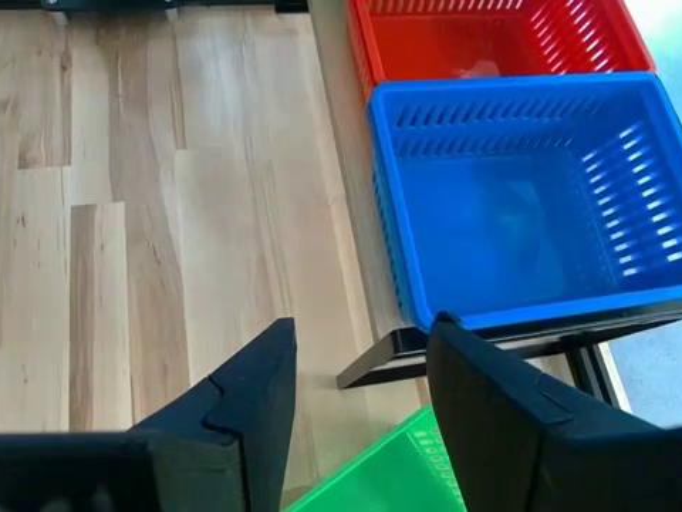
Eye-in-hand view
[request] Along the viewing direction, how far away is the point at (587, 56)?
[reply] 12.8 inches.
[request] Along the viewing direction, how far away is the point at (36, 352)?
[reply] 13.5 inches.
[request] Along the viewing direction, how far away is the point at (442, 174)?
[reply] 12.0 inches.
